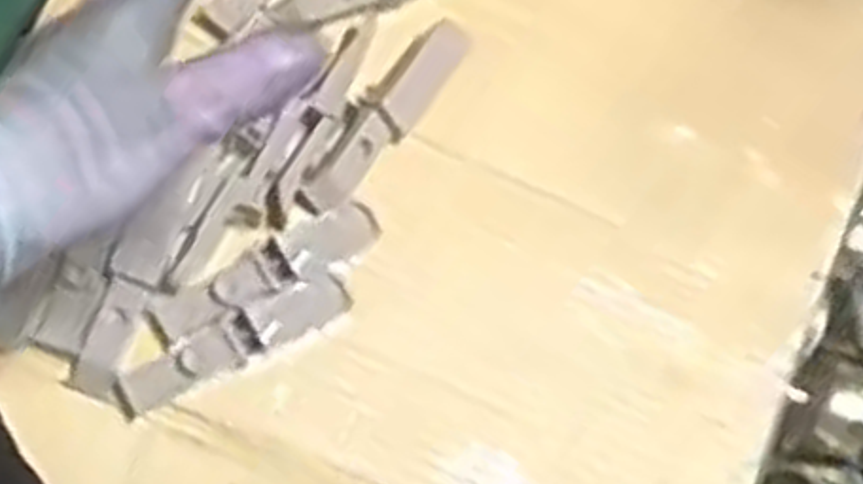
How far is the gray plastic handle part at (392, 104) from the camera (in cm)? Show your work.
Endpoints: (462, 30), (300, 209)
True size ~ 10.0 cm
Size in the image = sqrt((462 - 300)**2 + (209 - 30)**2) = 241 px
Focal length ~ 1410 px
Depth = focal length * true size / size in the image = 1410 * 10.0 / 241 = 58.5 cm
